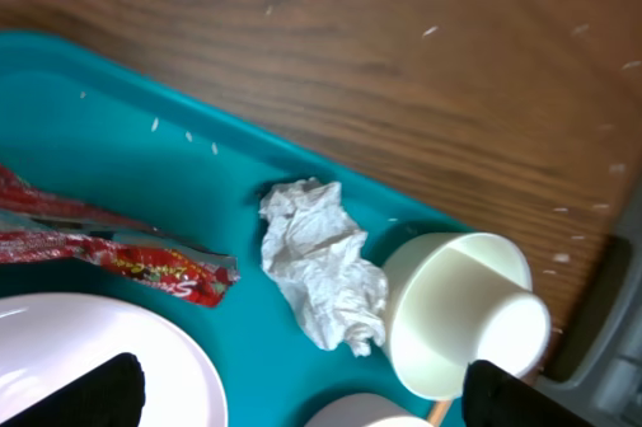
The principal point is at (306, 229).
Q1. What translation vector, in centimetres, points from the camera to the tissue? Axes: x right, y down, z forward.
A1. (1.7, 3.3, 24.1)

